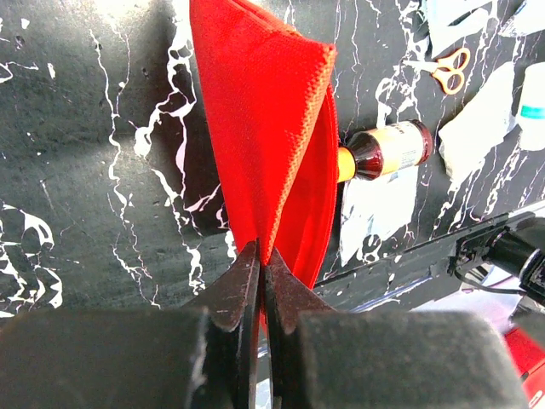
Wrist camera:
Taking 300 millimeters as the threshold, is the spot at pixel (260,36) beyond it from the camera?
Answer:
No.
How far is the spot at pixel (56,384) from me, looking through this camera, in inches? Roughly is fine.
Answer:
1 inch.
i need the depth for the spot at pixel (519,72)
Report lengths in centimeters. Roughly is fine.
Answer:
39 centimeters.
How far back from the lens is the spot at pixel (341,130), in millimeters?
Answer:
302 millimeters.
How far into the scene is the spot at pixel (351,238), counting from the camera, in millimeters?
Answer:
352 millimeters.
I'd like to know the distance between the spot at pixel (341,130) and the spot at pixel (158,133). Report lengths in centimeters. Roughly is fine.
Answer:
16 centimeters.
